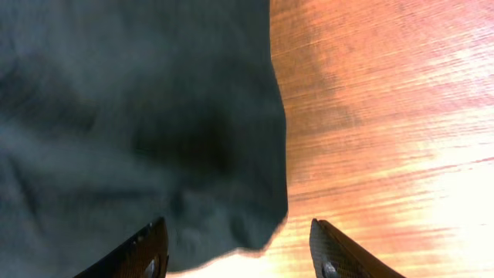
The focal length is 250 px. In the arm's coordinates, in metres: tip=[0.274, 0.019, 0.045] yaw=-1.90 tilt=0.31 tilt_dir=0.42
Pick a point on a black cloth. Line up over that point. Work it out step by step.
Black cloth: pixel (143, 131)
Where the gripper would land: (263, 182)
Offset right in the image: about -0.075 m
Offset up in the image: about 0.026 m
Image right, in the arm's axes = (cos(yaw), sin(yaw)) = (cos(-1.90), sin(-1.90)) = (-0.323, -0.946)
Image up, in the arm's axes = (-sin(yaw), cos(yaw)) = (0.946, -0.323)
Move = offset right * image right + offset up * image up = -0.075 * (-0.323, -0.946) + 0.026 * (0.946, -0.323) = (0.049, 0.063) m
Goal = tip + move = (0.274, 0.019) + (0.049, 0.063) = (0.323, 0.082) m
Distance to move = sqrt(0.049^2 + 0.063^2) = 0.080 m
Lined up already (within 0.02 m)? 0.080 >= 0.02, so no
